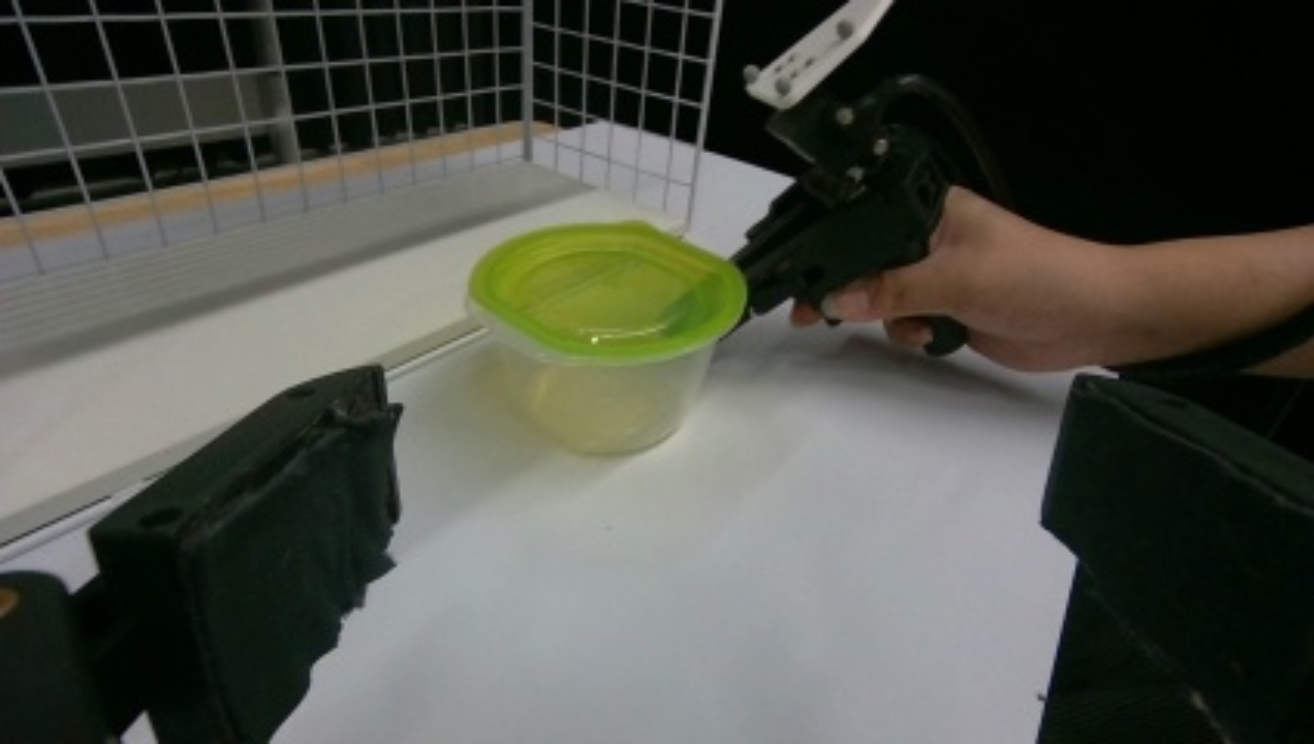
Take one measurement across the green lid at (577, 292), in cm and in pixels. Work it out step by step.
Physical size ≈ 11.0 cm
Opposite edges: (469, 292), (745, 292)
Size in the image = 745 − 469 = 276 px
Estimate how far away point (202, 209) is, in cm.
39.7
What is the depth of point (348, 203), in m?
0.41
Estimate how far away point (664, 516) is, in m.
0.25
